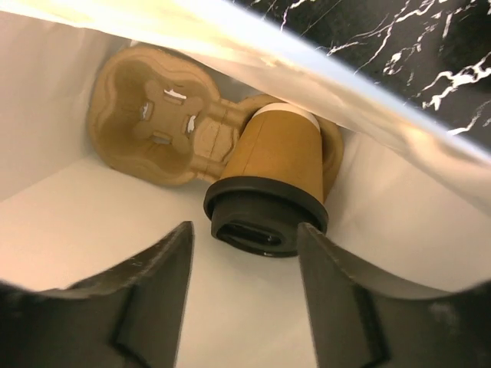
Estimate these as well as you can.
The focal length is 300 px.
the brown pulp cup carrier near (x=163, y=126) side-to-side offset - 0.081 metres left
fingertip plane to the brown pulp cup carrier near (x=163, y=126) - 0.153 metres
